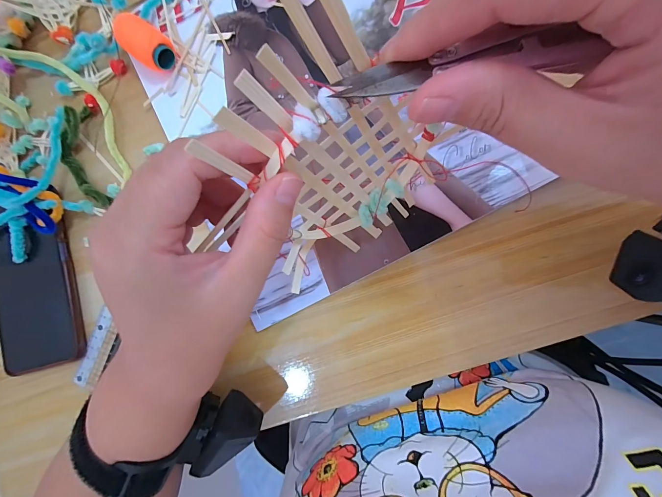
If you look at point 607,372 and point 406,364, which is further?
point 607,372

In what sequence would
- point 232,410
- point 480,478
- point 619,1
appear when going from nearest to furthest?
1. point 619,1
2. point 480,478
3. point 232,410

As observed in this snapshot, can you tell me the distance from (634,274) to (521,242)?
81 millimetres

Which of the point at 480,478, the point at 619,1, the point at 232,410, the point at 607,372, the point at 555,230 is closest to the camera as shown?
the point at 619,1

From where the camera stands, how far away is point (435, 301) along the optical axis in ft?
0.799

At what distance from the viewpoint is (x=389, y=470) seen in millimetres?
185

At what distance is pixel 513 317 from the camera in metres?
0.237

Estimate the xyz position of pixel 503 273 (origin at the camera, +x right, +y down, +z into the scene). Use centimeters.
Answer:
(13.6, 2.0, 23.9)

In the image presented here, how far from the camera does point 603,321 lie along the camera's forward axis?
0.750ft

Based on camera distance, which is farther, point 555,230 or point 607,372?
point 607,372

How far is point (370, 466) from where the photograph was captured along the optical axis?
0.627 ft

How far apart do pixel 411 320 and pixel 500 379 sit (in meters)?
0.073

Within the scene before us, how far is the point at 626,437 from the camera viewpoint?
0.518 feet

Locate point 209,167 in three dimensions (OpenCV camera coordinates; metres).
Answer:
(-0.046, -0.031, 0.113)

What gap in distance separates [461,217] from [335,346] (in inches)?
5.74

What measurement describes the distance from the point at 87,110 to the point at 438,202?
1.099 ft

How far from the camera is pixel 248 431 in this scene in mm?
207

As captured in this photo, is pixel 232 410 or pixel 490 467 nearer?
pixel 490 467

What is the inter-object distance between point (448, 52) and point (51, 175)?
34.0 cm

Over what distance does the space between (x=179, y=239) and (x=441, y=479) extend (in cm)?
19.0

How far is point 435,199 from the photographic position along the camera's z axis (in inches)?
9.55

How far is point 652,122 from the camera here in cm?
7.9

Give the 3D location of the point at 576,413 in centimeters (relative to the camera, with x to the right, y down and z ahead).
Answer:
(14.0, 9.4, 17.4)
